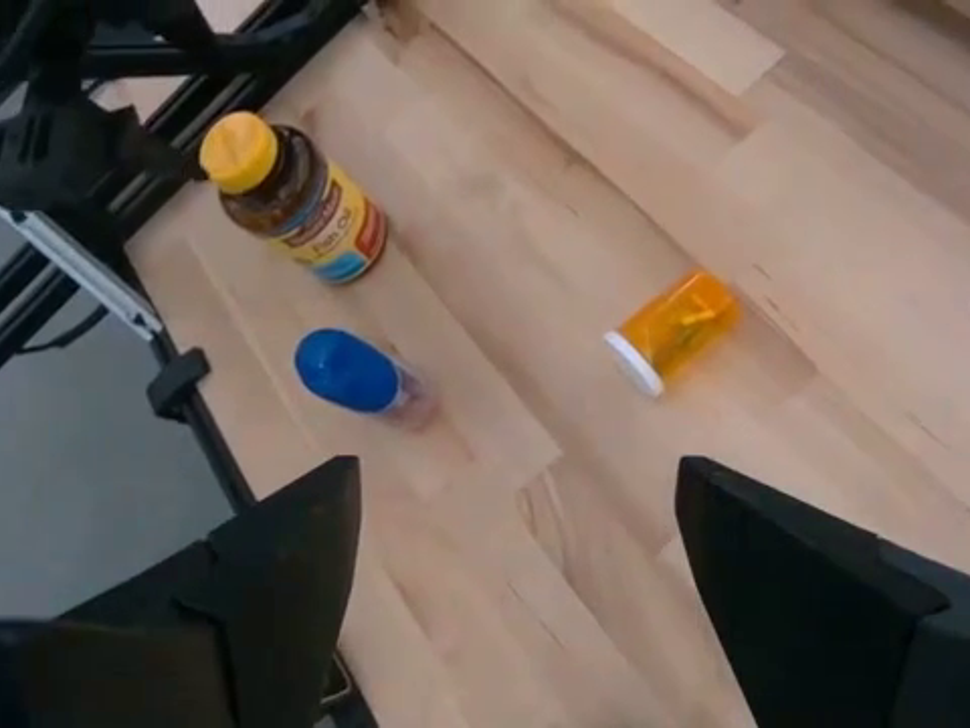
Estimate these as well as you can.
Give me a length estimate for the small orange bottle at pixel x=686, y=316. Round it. Approx. 7 cm.
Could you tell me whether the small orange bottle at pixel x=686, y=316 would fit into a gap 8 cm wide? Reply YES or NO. YES.
